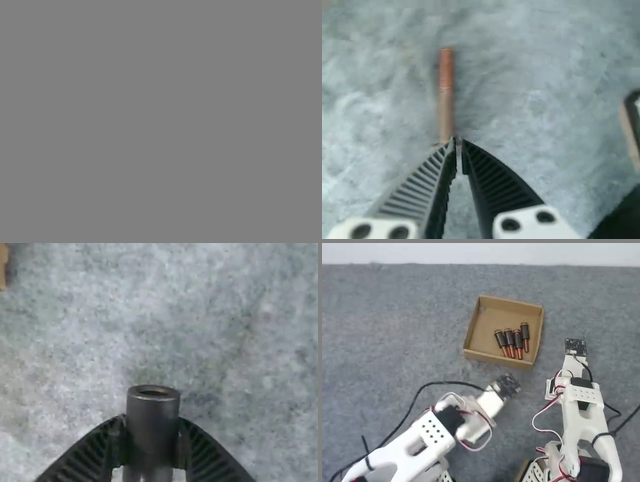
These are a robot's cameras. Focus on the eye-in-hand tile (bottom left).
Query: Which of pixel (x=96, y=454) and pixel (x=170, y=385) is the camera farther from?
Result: pixel (x=170, y=385)
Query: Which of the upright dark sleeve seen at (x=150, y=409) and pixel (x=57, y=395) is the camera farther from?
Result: pixel (x=57, y=395)
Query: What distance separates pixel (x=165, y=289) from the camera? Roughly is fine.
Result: 124 mm
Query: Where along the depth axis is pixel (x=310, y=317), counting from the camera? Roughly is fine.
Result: 123 mm
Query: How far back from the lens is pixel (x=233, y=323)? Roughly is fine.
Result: 125 mm
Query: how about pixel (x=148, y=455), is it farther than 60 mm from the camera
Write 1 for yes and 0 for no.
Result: 1
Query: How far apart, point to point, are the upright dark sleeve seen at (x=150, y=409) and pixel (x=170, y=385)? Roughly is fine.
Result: 22 mm
